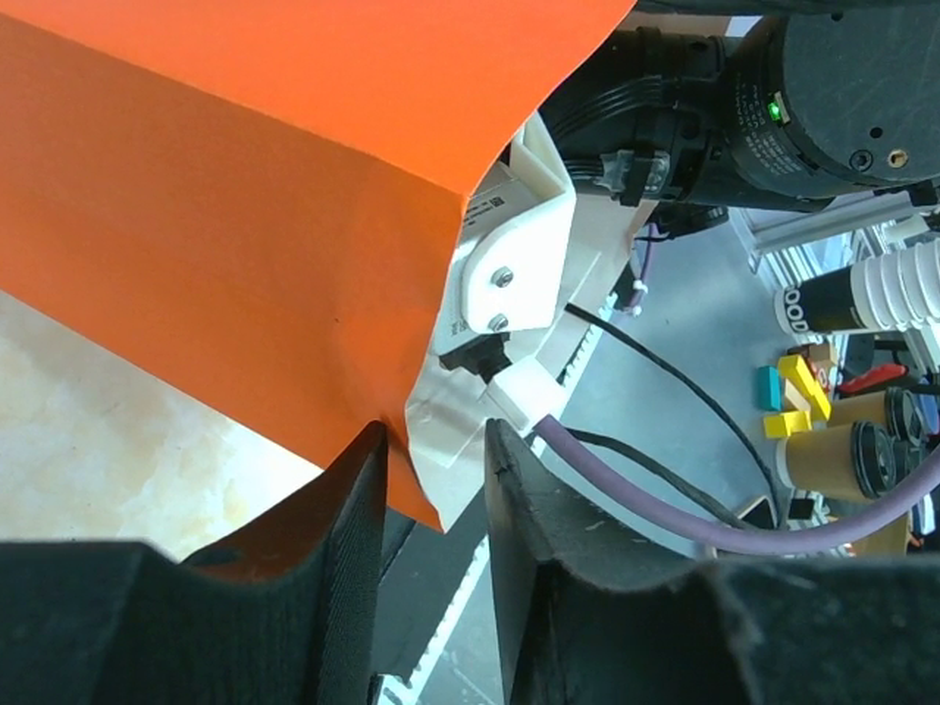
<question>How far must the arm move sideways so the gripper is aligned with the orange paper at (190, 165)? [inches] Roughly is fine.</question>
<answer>left by 2</answer>
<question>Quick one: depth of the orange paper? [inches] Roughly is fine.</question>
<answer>5</answer>
